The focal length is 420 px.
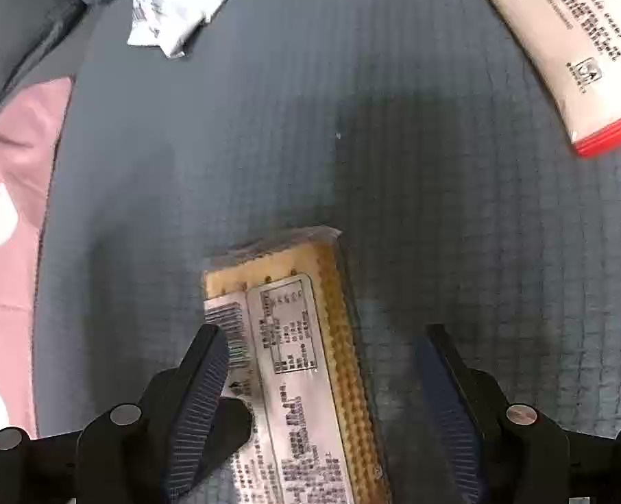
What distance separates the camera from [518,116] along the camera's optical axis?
12.6cm

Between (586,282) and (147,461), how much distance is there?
0.122m

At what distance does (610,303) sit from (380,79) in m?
0.118

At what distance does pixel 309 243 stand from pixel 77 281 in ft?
0.656

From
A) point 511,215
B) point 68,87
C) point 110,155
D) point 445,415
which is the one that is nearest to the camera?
point 445,415

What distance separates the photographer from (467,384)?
8.9cm

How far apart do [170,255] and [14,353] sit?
248 millimetres

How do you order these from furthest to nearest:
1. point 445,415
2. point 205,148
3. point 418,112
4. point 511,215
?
point 205,148
point 418,112
point 511,215
point 445,415

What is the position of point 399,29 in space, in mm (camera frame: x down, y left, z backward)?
(-92, -37, -156)

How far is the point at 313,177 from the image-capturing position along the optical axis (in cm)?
16.6

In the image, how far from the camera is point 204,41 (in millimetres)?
224

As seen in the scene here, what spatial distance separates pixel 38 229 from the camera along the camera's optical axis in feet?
1.017

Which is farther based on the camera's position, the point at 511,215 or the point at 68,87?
the point at 68,87

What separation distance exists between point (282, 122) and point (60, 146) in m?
0.261

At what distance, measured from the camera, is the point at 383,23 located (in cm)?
16.0

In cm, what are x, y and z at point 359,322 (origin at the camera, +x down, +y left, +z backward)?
(2.5, -1.7, -14.6)

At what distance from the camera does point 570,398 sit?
0.105 meters

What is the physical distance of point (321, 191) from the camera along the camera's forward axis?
0.164 m

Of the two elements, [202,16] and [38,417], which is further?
[38,417]

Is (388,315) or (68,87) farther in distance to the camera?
(68,87)

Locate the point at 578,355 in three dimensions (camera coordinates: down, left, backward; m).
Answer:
(0.032, -0.079, -0.105)

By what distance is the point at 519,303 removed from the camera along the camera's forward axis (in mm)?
118

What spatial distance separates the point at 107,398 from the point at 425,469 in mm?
186
